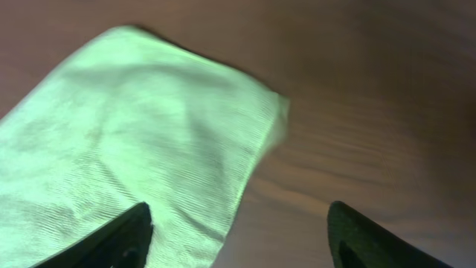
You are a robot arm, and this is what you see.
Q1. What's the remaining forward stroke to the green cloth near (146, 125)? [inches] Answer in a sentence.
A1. The fingertips would draw even with the green cloth near (146, 125) after a forward move of 5.6 in.

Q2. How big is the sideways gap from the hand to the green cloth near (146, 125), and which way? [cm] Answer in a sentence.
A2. Lining my fingers up with the green cloth near (146, 125) takes a sideways move of 8.8 cm to the left.

